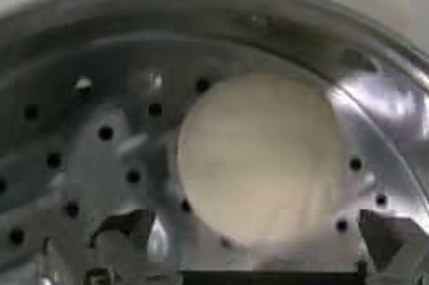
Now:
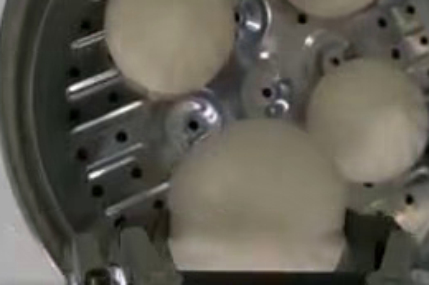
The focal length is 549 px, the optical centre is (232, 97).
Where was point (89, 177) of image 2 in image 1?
out of view
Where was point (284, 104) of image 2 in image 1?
out of view
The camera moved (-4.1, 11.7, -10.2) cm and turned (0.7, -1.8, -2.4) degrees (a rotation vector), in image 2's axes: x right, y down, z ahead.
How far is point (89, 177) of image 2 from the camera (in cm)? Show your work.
In image 1: out of view, so can't triangulate
Estimated depth ≈ 30.7 cm
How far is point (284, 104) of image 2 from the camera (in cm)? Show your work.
In image 1: out of view, so can't triangulate
Estimated depth ≈ 34.1 cm
